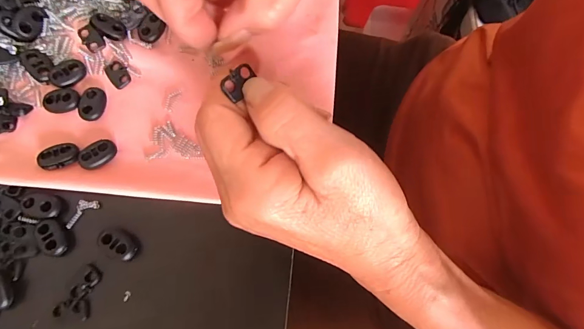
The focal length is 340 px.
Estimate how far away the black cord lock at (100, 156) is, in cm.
20.4
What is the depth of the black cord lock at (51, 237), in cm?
19.1
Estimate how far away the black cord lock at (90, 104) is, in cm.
21.3
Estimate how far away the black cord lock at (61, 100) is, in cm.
21.2
